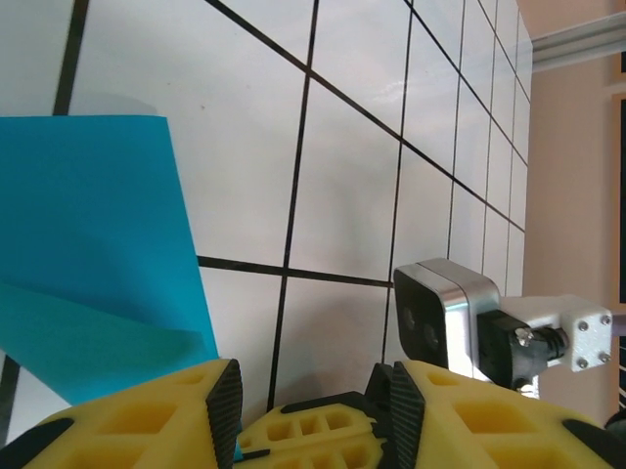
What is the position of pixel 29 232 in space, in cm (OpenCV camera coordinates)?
(-7.6, -0.1, 10.4)

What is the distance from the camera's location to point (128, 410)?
0.232 ft

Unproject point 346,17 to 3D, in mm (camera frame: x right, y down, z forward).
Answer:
(20, -124, 216)

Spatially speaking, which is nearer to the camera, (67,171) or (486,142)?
(67,171)

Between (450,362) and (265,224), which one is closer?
(450,362)

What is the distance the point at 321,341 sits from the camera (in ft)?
0.661

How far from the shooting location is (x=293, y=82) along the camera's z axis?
18.4 cm

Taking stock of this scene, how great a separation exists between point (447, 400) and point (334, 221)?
0.476 feet

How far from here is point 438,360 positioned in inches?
5.96

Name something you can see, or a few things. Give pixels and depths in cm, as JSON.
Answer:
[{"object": "glossy white tabletop", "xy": [342, 176], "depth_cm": 21.5}]

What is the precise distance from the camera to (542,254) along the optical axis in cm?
59.7

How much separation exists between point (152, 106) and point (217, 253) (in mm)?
58

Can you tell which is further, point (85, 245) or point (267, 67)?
point (267, 67)

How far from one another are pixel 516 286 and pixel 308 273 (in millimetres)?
445

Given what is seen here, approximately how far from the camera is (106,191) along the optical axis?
119 mm

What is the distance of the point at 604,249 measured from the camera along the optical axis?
55.4 cm

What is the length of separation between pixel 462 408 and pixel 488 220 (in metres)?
0.399

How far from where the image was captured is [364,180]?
0.231 metres
